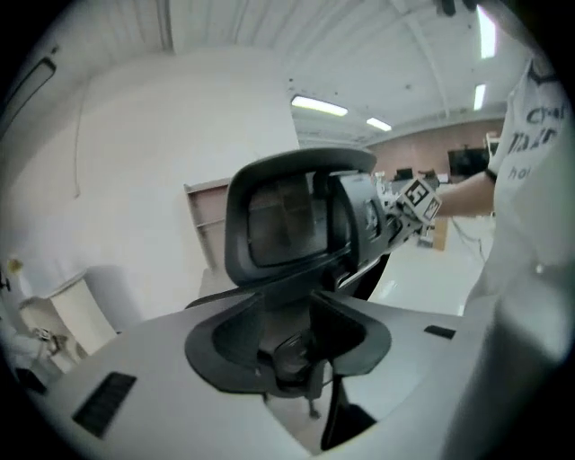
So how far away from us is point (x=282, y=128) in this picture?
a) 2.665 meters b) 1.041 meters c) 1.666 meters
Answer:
b
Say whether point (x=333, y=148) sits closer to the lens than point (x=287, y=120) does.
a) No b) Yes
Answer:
b
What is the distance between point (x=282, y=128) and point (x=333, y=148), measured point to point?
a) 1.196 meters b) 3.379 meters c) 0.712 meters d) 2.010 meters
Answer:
a
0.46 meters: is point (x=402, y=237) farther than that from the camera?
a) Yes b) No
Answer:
b
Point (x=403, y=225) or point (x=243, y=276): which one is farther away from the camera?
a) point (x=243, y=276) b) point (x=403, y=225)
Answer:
b
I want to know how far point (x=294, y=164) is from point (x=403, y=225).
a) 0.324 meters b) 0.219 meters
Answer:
a
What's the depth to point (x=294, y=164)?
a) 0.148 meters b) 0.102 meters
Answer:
a
